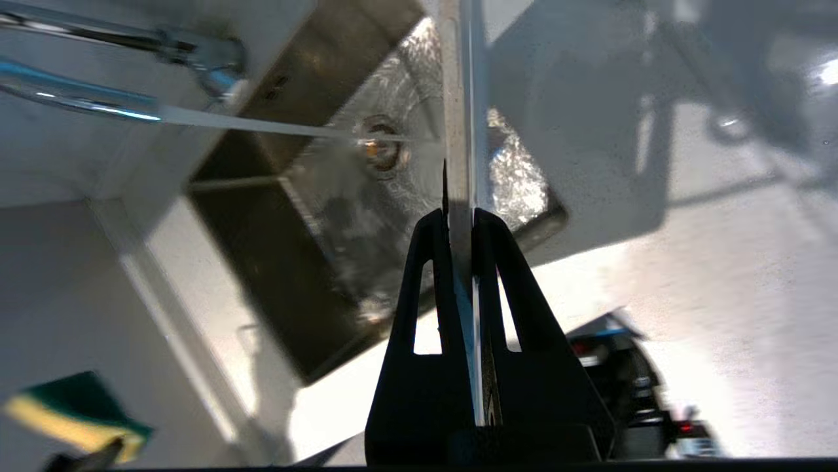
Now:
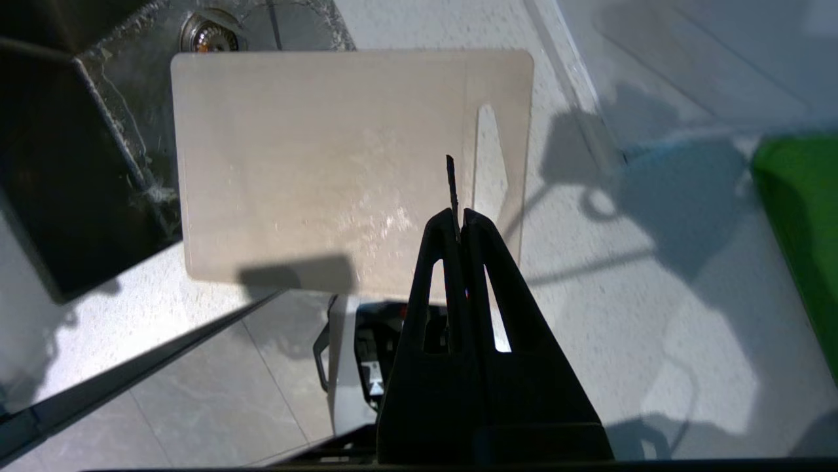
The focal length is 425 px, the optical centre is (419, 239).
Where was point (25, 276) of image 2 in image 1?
[280, 368]
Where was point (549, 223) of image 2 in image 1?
[778, 306]
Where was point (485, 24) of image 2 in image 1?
[664, 114]
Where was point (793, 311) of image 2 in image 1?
out of view
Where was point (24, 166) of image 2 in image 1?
[268, 282]
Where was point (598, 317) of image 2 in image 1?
out of view
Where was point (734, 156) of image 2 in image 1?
out of view
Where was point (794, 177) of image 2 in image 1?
out of view
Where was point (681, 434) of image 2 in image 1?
out of view
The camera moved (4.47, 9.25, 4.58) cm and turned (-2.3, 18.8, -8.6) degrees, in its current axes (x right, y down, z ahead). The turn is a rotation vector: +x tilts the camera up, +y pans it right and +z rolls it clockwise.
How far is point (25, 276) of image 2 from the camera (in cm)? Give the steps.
Same point in image 1: (280, 368)
Lens distortion: small
With the camera's turn undone = (280, 368) rotated by (2.3, -18.8, 8.6) degrees = (82, 335)
Parallax in y = 335 − 276 = 59 px
Pixels from centre = 335 − 239 = 96 px
Depth = (focal length × move down − pixels from centre × move ahead) ÷ parallax = (425 × 9.25 − 96 × 4.58) ÷ 59 = (3931.25 − 439.68) ÷ 59 = 3491.57 ÷ 59 = 59.2 cm
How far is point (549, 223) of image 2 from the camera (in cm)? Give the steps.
Same point in image 1: (778, 306)
Lens distortion: small
With the camera's turn undone = (778, 306) rotated by (2.3, -18.8, 8.6) degrees = (575, 312)
Parallax in y = 312 − 223 = 89 px
Pixels from centre = 312 − 239 = 73 px
Depth = (focal length × move down − pixels from centre × move ahead) ÷ parallax = (425 × 9.25 − 73 × 4.58) ÷ 89 = (3931.25 − 334.34) ÷ 89 = 3596.91 ÷ 89 = 40.4 cm
